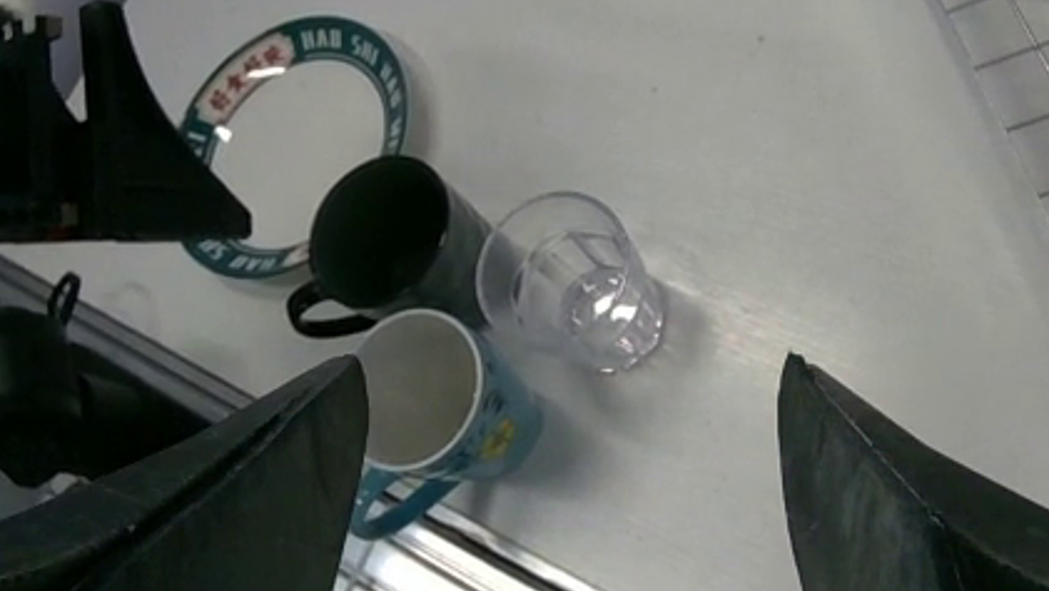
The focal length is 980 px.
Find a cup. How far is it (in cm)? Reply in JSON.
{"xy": [564, 280], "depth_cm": 54.9}
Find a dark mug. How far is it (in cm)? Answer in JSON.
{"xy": [397, 243], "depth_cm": 60.2}
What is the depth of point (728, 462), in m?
0.52
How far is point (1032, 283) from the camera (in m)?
0.50
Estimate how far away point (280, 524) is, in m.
0.11
